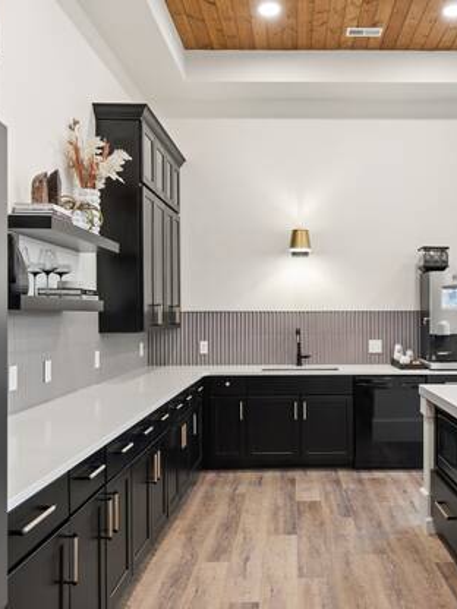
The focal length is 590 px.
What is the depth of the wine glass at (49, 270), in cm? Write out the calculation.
Opposite edges: (47, 247), (53, 288)
Physical span: about 19.7 cm
Apparent span = sqrt((53 - 47)^2 + (288 - 247)^2) = 41 px
Depth = focal length * physical span / apparent span = 590 * 19.7 / 41 = 283.5 cm
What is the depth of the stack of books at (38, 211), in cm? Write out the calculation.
Opposite edges: (12, 206), (71, 213)
Physical span: about 26.5 cm
Apparent span = sqrt((71 - 12)^2 + (213 - 206)^2) = 59 px
Depth = focal length * physical span / apparent span = 590 * 26.5 / 59 = 265.0 cm
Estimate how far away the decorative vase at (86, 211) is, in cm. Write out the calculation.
Opposite edges: (93, 188), (94, 233)
Physical span: about 24.6 cm
Apparent span = sqrt((94 - 93)^2 + (233 - 188)^2) = 45 px
Depth = focal length * physical span / apparent span = 590 * 24.6 / 45 = 322.5 cm
